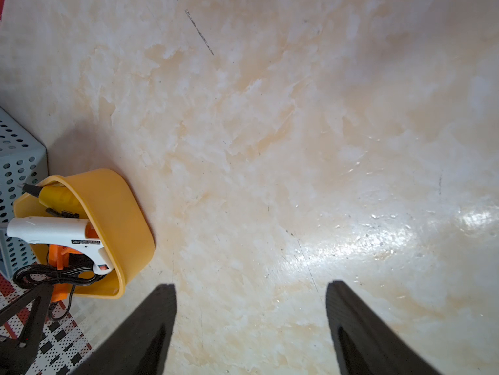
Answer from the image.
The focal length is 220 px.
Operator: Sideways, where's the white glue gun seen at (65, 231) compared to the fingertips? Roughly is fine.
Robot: left 0.23m
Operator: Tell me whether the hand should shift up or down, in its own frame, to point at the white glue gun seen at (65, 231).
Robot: down
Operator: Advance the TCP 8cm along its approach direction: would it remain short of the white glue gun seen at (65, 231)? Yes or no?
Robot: yes
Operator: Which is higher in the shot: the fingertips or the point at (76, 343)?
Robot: the fingertips
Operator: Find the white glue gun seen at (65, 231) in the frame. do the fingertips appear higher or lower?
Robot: lower
